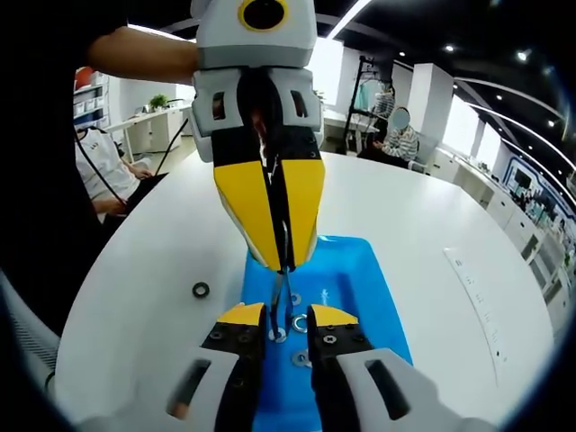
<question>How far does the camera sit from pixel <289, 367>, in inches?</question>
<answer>Roughly 4.9 in.</answer>
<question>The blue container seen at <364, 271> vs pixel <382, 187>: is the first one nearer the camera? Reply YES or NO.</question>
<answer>YES</answer>
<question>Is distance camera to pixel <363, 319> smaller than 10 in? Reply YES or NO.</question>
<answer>YES</answer>
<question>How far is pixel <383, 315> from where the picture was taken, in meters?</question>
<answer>Roughly 0.133 m from the viewpoint.</answer>
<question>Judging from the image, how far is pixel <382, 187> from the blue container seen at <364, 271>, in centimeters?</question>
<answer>Somewhere around 33.7 cm.</answer>
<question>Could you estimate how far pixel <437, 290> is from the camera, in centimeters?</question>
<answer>Depth: 19.7 cm.</answer>
